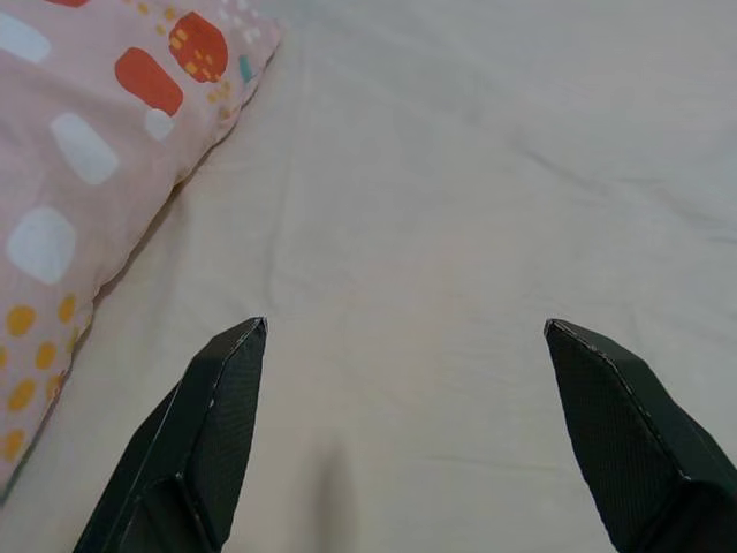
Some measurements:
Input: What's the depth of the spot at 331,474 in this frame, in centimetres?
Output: 22.6
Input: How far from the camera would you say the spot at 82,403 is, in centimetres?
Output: 24.3
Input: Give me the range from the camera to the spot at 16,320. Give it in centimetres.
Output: 23.6
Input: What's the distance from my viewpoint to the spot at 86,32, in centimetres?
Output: 30.2
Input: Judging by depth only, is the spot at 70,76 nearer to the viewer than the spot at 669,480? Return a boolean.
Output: false
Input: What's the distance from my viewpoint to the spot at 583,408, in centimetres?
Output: 9.4
